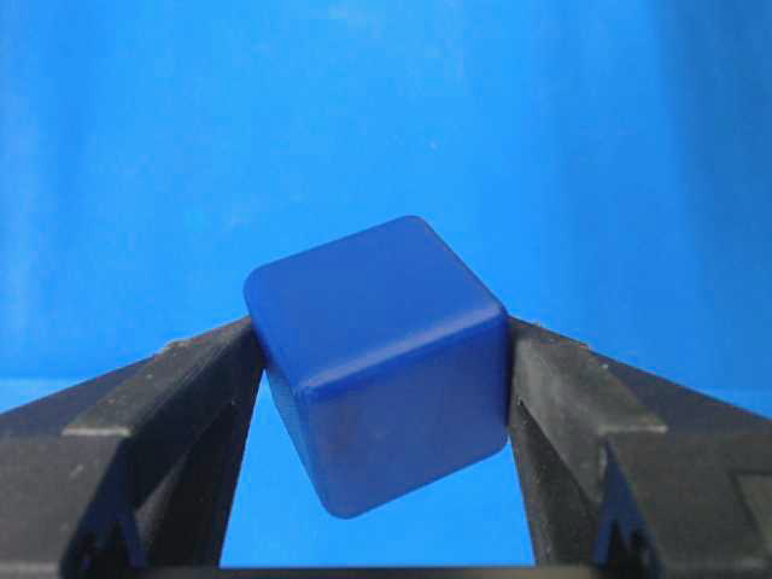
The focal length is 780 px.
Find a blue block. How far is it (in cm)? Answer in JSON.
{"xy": [380, 363], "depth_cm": 12.6}
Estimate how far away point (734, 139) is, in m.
0.485
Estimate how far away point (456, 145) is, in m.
0.444
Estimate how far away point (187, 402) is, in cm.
11.3
